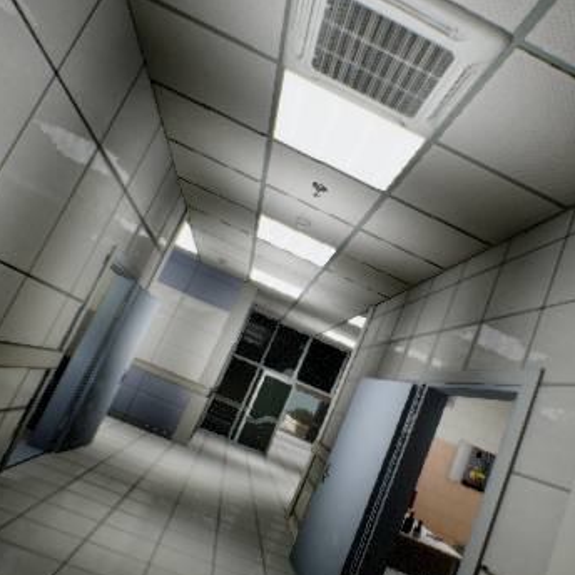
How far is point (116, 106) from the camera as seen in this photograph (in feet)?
12.7

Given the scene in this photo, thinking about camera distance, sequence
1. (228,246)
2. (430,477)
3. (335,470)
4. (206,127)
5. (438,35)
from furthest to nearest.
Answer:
(228,246)
(430,477)
(335,470)
(206,127)
(438,35)

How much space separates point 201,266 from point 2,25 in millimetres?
8259

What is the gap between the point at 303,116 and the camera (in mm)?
3670

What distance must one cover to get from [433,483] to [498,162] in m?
5.84

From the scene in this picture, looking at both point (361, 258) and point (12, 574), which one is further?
point (361, 258)

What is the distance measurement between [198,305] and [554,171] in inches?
326

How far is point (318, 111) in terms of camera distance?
3.52m

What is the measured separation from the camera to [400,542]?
443 centimetres

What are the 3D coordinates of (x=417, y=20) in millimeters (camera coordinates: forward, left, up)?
(2342, -578, 1167)

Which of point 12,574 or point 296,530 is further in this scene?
point 296,530

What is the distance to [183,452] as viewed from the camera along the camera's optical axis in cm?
939

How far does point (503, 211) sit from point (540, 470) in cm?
189

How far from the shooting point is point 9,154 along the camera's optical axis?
2902mm

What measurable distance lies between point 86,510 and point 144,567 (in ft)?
3.23

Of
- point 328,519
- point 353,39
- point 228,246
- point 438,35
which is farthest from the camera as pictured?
point 228,246

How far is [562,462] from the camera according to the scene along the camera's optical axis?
2290 mm

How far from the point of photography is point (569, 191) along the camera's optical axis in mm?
3080

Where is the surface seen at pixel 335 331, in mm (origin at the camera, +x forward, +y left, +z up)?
(11906, -1113, -1007)

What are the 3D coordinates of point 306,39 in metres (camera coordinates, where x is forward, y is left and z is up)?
(2.81, -0.11, 1.28)

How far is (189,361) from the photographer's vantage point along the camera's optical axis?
1033 centimetres

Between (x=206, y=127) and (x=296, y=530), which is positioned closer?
(x=206, y=127)

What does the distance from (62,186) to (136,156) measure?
1156 millimetres
